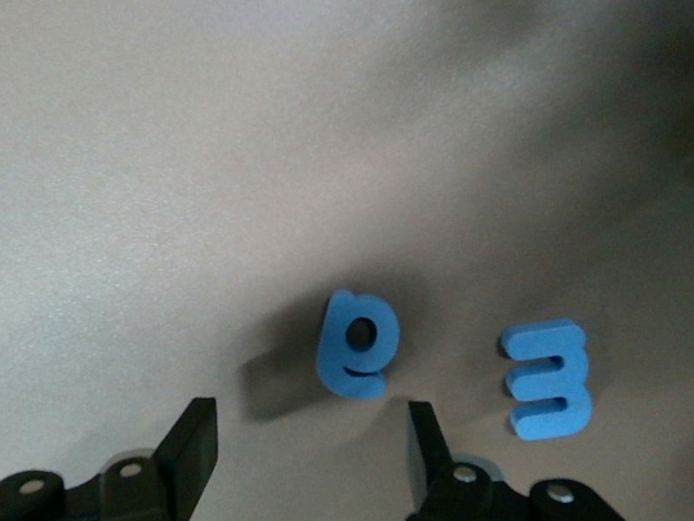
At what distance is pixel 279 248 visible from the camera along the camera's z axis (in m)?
0.159

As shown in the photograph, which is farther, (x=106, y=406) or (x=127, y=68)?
(x=106, y=406)

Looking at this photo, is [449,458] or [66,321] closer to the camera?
[449,458]

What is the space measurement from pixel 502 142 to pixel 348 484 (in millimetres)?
124

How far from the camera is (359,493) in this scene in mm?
174

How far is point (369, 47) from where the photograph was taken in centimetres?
14.7

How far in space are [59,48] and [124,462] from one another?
4.80 inches

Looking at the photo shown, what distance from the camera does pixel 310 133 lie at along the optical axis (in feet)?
0.498

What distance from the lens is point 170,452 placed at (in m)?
0.124

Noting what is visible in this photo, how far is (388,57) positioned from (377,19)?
0.037 ft

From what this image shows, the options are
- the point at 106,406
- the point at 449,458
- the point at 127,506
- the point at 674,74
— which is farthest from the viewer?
the point at 106,406

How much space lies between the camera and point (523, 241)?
156 millimetres

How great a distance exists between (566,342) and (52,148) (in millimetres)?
172

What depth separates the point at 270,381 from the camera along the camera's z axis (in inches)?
6.59

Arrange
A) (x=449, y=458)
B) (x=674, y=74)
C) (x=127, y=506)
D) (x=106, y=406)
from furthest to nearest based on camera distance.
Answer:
(x=106, y=406) > (x=674, y=74) > (x=449, y=458) > (x=127, y=506)

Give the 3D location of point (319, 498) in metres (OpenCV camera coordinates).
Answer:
(-0.010, 0.083, 0.175)

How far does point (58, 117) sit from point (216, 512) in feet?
0.467

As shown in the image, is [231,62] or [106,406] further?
[106,406]

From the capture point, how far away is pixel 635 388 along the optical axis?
0.539 ft

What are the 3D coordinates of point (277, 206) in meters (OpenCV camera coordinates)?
(-0.022, -0.017, 0.156)

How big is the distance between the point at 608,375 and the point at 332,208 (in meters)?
0.105

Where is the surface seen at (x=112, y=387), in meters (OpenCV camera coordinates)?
(-0.080, 0.043, 0.169)

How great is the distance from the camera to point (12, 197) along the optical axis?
15.8 centimetres
